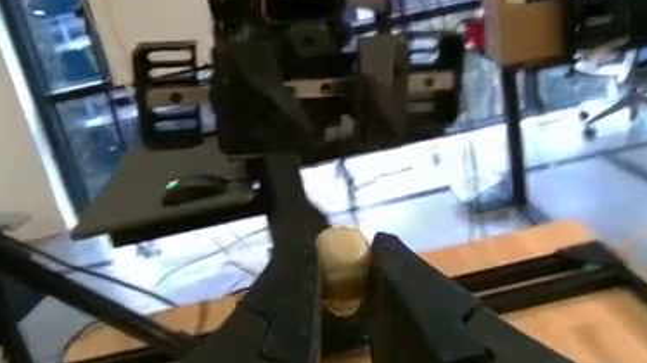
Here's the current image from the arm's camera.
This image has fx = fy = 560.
Seen from the camera, the spot at pixel [440, 286] lies at a depth of 82mm.
Subtracting the depth of the spot at pixel [305, 12] from that of the spot at pixel [222, 171] gives 826mm.
Of the spot at pixel [454, 139] and the spot at pixel [634, 26], the one in front from the camera's view is the spot at pixel [634, 26].
The spot at pixel [390, 267] lies at roughly 90mm from the camera.
The spot at pixel [528, 57] lies at roughly 2242mm from the camera.
The direct distance between the spot at pixel [440, 286] and the spot at pixel [528, 57] works out to 2358mm.
